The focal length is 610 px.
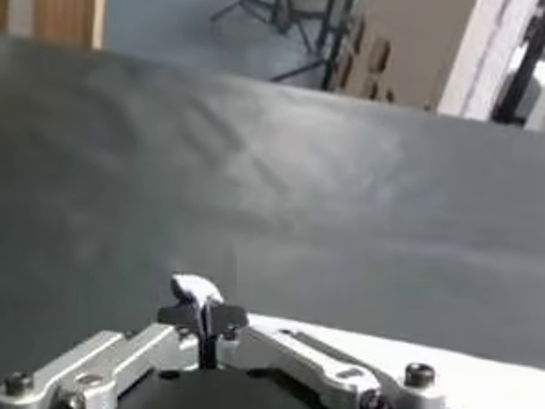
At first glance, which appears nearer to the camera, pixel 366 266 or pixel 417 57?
pixel 366 266

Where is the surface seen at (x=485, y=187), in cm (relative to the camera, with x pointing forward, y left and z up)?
(42.9, -14.0, 1.2)

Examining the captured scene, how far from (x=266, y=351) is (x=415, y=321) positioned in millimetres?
124

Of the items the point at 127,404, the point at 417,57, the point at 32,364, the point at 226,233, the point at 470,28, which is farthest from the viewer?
the point at 417,57

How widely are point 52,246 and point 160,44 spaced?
266.9cm

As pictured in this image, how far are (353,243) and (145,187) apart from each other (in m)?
0.12

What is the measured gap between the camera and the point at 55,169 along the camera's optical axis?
32.8 centimetres

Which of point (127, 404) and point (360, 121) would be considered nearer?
point (127, 404)

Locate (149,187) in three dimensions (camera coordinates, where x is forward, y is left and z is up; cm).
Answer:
(33.5, 7.0, 0.9)

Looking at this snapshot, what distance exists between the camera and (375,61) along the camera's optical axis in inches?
65.67

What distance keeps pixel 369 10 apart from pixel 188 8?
72.62 inches

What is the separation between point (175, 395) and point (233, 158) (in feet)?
0.77

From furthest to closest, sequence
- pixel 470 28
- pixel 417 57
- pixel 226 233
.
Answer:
pixel 417 57 → pixel 470 28 → pixel 226 233

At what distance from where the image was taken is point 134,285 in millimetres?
270

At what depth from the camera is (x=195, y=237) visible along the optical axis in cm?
31.0

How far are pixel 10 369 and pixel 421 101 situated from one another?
1.26m

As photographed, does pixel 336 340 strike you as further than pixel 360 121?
No

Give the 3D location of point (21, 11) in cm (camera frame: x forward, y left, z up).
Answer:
(98.1, 43.8, 33.6)

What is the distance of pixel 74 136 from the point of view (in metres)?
0.36

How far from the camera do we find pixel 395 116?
496 mm

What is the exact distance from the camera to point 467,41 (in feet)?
3.95

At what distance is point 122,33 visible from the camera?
280.4 centimetres

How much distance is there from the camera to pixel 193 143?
15.27 inches
